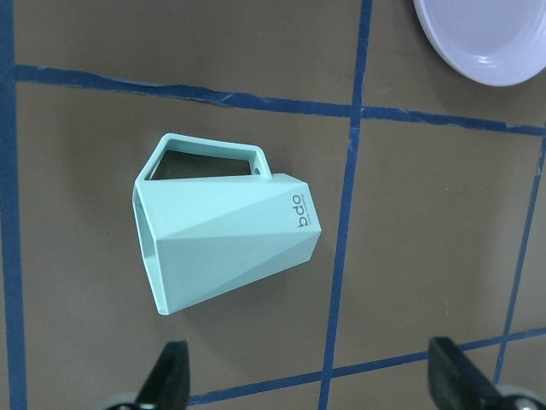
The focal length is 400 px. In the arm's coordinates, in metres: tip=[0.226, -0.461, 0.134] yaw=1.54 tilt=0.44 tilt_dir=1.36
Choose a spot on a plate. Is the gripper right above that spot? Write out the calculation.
Plate: at (491, 40)
Spot straight below the gripper: (238, 280)
Error right in the picture ≈ 0.267 m
Error up in the picture ≈ 0.163 m
Picture right, in the arm's axes = (cos(yaw), sin(yaw)) = (cos(1.54), sin(1.54)) = (0.031, 1.000)
Picture up, in the arm's axes = (-sin(yaw), cos(yaw)) = (-1.000, 0.031)
Move = error right * picture right + error up * picture up = 0.267 * (0.031, 1.000) + 0.163 * (-1.000, 0.031) = (-0.155, 0.272) m
New position = tip + move = (0.226, -0.461) + (-0.155, 0.272) = (0.071, -0.189) m
Length of the move = sqrt((-0.155)^2 + 0.272^2) = 0.313 m
Lined up (within 0.02 m)? 0.313 >= 0.02, so no
